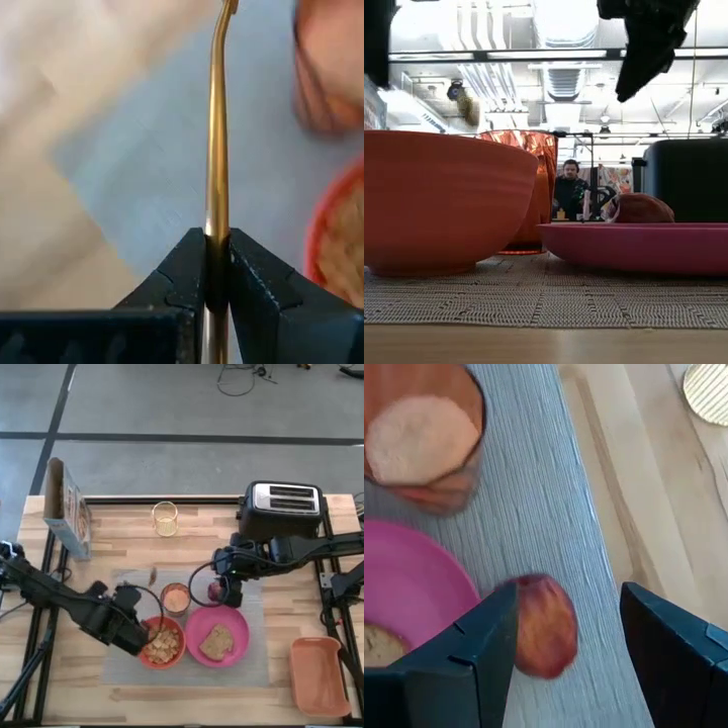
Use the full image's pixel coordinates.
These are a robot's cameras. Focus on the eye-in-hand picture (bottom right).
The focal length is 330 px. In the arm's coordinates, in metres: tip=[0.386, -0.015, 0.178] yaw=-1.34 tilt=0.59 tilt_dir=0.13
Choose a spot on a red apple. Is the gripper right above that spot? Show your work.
Red apple: at (547, 624)
Where the gripper would land: (549, 615)
Gap right in the picture ≈ -0.001 m
Gap up in the picture ≈ -0.007 m
Picture right, in the arm's axes = (cos(yaw), sin(yaw)) = (cos(-1.34), sin(-1.34)) = (0.229, -0.973)
Picture up, in the arm's axes = (-sin(yaw), cos(yaw)) = (0.973, 0.229)
Move = gap right × picture right + gap up × picture up = -0.001 × (0.229, -0.973) + (-0.007) × (0.973, 0.229) = (-0.007, -0.001) m
New position = tip + move = (0.386, -0.015) + (-0.007, -0.001) = (0.379, -0.016) m
Length of the move = √((-0.007)² + (-0.001)²) = 0.007 m
Lined up (within 0.02 m)? 0.007 < 0.02, so yes
